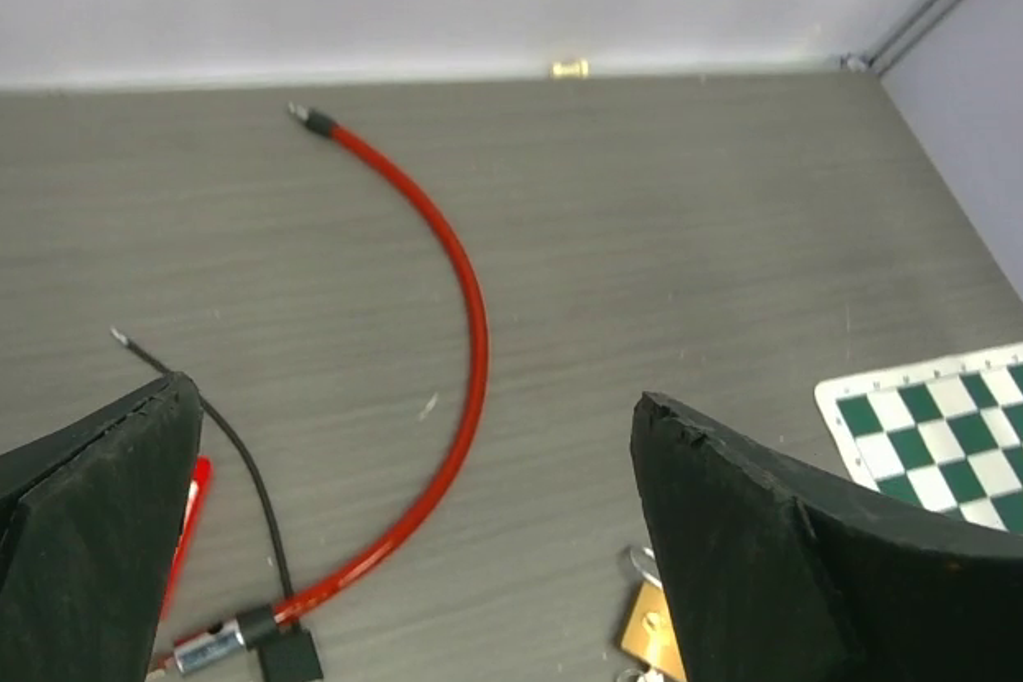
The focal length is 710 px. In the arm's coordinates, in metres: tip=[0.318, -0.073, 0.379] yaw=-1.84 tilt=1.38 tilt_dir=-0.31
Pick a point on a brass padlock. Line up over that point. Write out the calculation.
Brass padlock: at (649, 631)
Spot straight below the gripper: (308, 605)
Error right in the image ≈ 0.240 m
Error up in the image ≈ -0.012 m
Image right, in the arm's axes = (cos(yaw), sin(yaw)) = (cos(-1.84), sin(-1.84)) = (-0.266, -0.964)
Image up, in the arm's axes = (-sin(yaw), cos(yaw)) = (0.964, -0.266)
Move = error right × image right + error up × image up = 0.240 × (-0.266, -0.964) + (-0.012) × (0.964, -0.266) = (-0.075, -0.228) m
New position = tip + move = (0.318, -0.073) + (-0.075, -0.228) = (0.243, -0.301) m
Length of the move = √((-0.075)² + (-0.228)²) = 0.240 m
Lined up before the move (within 0.02 m)? 0.240 ≥ 0.02, so no
